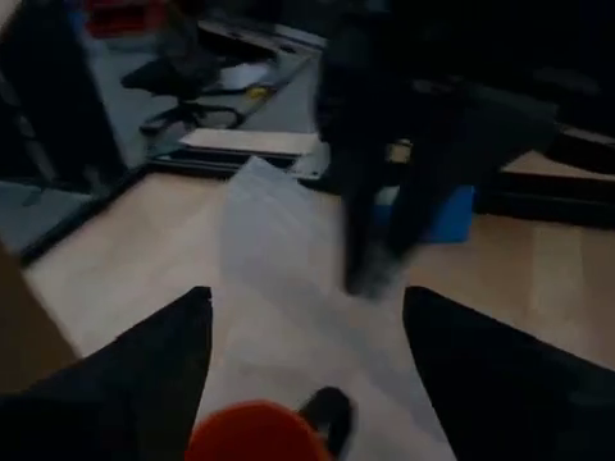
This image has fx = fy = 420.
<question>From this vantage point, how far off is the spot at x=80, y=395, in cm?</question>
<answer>roughly 5.3 centimeters</answer>
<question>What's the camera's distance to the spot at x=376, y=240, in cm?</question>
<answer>roughly 14.7 centimeters</answer>
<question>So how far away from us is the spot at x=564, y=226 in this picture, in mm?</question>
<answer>roughly 501 millimeters</answer>
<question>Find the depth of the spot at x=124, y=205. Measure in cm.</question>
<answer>roughly 65.8 centimeters</answer>
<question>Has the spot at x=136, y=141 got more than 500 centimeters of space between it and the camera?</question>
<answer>no</answer>
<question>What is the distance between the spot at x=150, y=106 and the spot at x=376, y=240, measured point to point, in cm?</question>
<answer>roughly 306.7 centimeters</answer>
